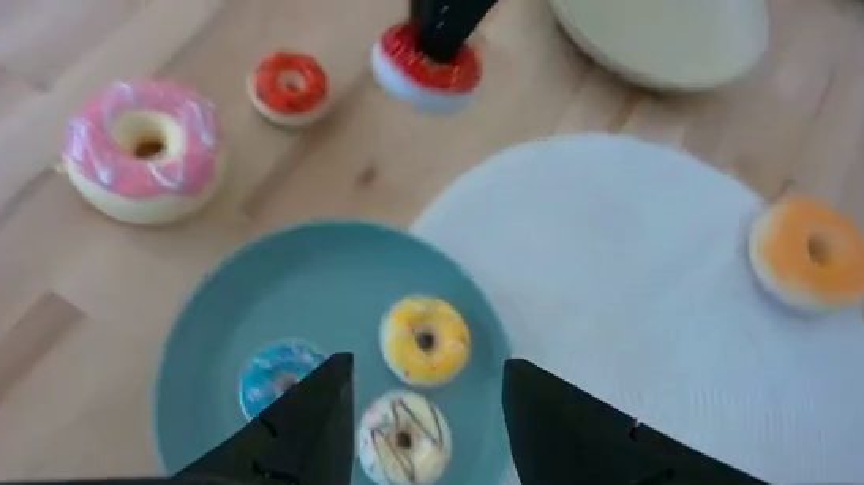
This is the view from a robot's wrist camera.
in-hand camera vertical offset from the gripper axis to the small donut at x=144, y=144: 3.4 cm up
the round teal plate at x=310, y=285 lateral offset from jaws: 5.7 cm left
side offset from the gripper to the small donut at x=144, y=144: 15.0 cm left
remaining stroke from fingertips to the round teal plate: 18.6 cm
